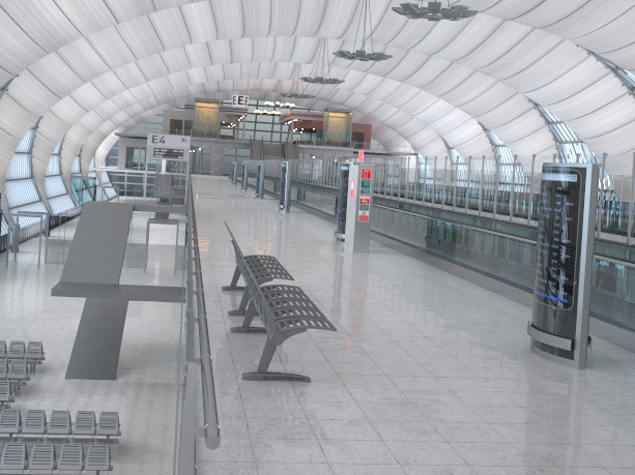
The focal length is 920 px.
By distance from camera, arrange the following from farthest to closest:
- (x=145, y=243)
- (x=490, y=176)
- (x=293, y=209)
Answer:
(x=145, y=243) → (x=293, y=209) → (x=490, y=176)

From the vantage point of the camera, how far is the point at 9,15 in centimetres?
4378

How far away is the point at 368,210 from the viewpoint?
19.1 m

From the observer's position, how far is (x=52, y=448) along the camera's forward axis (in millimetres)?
18550

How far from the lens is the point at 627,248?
12508 mm

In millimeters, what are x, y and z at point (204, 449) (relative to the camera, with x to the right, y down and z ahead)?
(-654, 1227, 5434)

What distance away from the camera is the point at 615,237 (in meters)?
13.5

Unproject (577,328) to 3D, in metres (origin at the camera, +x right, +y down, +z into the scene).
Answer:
(2.38, 0.83, 8.46)

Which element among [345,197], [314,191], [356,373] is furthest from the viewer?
[314,191]

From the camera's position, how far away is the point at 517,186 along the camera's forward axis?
17589 mm

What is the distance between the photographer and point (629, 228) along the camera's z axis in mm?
13015

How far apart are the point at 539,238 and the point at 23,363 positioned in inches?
783

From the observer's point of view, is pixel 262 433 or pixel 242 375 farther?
pixel 242 375

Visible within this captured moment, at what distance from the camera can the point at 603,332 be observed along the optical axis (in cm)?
1020

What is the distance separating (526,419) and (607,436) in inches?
22.3

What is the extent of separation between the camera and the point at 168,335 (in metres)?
35.1

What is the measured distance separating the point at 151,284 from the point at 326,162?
13.0 m

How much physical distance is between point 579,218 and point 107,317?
2468cm

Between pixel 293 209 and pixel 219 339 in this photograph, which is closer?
pixel 219 339

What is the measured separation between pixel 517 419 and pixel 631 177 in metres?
7.52

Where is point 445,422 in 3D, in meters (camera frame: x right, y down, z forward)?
(0.88, 1.26, 6.34)

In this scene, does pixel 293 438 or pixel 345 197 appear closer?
pixel 293 438

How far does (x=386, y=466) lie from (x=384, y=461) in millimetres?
95
